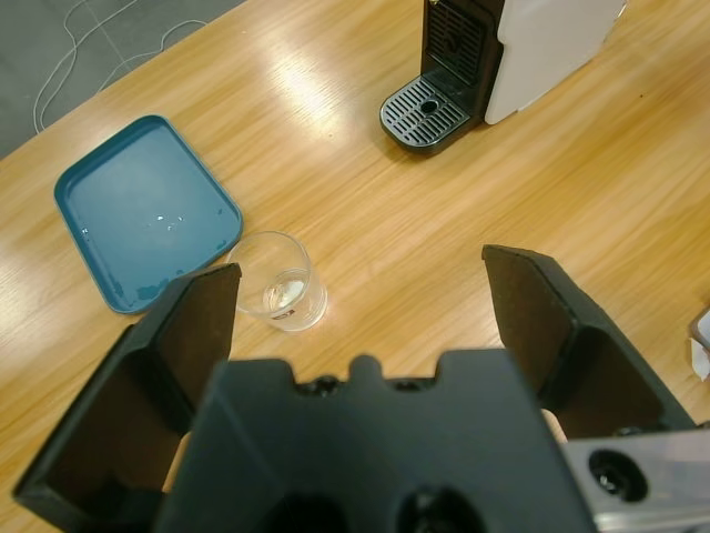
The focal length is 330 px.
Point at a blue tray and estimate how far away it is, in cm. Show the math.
Location: (149, 217)
Opposite edges: (83, 255), (205, 167)
Size in the image = sqrt((205 - 83)^2 + (255 - 167)^2) = 150 px
Real size: about 17.0 cm
Distance = focal length * real size / size in the image = 330 * 17.0 / 150 = 37.4 cm
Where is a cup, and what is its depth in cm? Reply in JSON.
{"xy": [282, 293], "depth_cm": 33.9}
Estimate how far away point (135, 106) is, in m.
0.447
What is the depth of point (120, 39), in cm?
167.3
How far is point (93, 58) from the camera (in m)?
1.652
